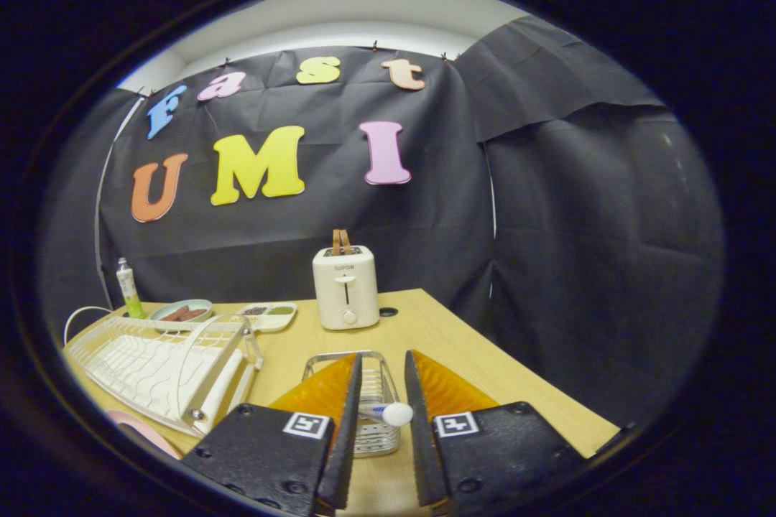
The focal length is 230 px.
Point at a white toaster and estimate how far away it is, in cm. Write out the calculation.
Pixel: (345, 271)
Edge pixels: (315, 290), (376, 284)
Size in the image = √((376 - 315)² + (290 - 284)²) = 61 px
Real size ≈ 12.0 cm
Depth = focal length · real size / size in the image = 230 · 12.0 / 61 = 45.2 cm
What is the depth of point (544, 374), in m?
0.56
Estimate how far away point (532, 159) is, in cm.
56.5
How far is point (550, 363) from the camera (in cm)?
54.4
